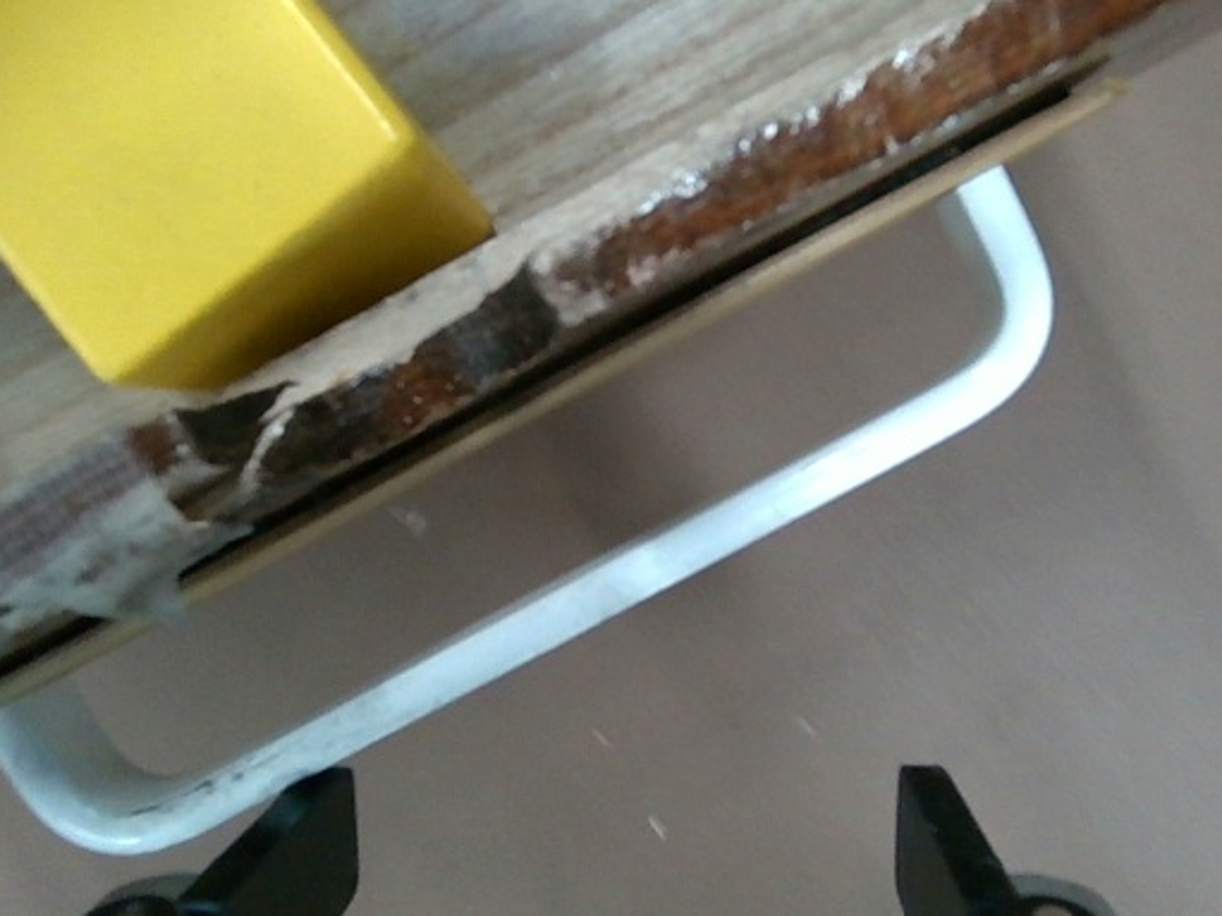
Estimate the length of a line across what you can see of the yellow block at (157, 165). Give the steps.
True span ≈ 5.1 cm
Edges: (20, 277), (332, 24)
Span in the image = √((332 - 20)² + (277 - 24)²) = 402 px
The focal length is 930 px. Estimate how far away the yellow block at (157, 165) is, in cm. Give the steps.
Distance = focal length · true span / span in the image = 930 · 5.1 / 402 = 11.8 cm
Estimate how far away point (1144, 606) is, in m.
0.28
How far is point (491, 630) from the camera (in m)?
0.17
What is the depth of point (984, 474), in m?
0.28
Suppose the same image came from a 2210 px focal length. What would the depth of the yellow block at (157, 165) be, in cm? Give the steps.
Distance = focal length · true span / span in the image = 2210 · 5.1 / 402 = 28.0 cm
